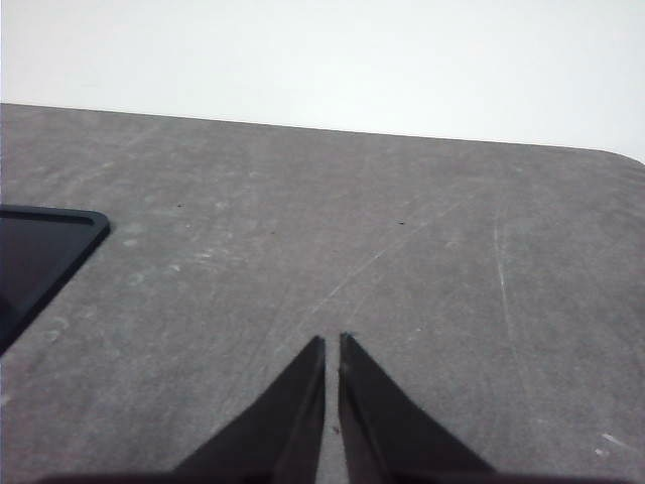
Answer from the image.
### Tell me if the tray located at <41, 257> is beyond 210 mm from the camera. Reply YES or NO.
YES

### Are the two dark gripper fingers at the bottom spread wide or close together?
The fingertips are close together, with only a narrow gap between them.

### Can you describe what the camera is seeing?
The camera looks across a mostly bare, mottled grey surface with some pale scratches and scuffs. Part of a black object with a raised rim shows at the left edge, and two dark gripper fingers point in from the bottom. The background beyond the surface is plain and white.

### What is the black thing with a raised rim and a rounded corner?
It looks like a black tray, only partly in view.

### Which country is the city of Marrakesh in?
Marrakesh is in Morocco.

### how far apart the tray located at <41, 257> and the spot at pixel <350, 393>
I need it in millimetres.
Roughly 354 mm in a straight line.

